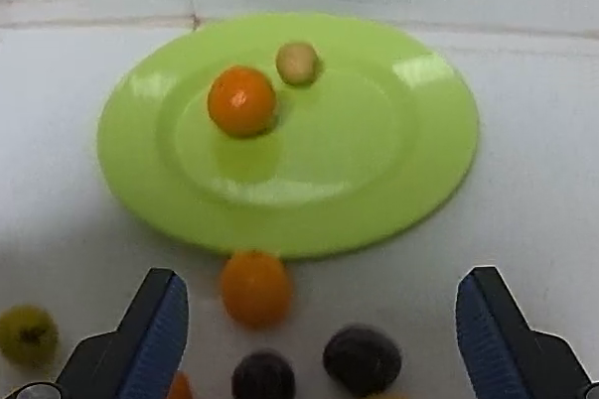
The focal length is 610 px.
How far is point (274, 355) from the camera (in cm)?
22.3
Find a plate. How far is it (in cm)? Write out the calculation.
Pixel: (365, 147)
Edges: (97, 135), (477, 135)
Apparent size = 477 - 97 = 380 px
Actual size ≈ 21.1 cm
Distance from the camera = focal length * actual size / apparent size = 610 * 21.1 / 380 = 33.9 cm
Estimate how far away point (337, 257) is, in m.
0.286
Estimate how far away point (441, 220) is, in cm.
30.3
